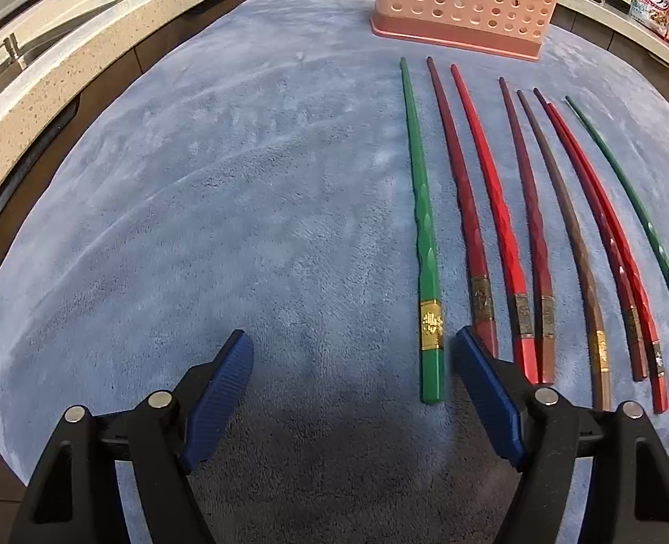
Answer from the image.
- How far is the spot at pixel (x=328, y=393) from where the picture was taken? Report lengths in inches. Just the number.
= 4.4
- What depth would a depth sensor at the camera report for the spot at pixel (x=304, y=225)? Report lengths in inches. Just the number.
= 5.7
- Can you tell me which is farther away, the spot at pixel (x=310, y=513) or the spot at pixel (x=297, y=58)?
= spot at pixel (x=297, y=58)
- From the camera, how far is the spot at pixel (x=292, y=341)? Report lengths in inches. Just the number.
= 4.8
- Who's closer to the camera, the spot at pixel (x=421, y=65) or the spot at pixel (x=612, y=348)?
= spot at pixel (x=612, y=348)
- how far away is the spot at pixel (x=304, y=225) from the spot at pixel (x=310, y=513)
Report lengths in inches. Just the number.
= 4.6
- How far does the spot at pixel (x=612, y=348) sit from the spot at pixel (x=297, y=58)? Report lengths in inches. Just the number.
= 11.3
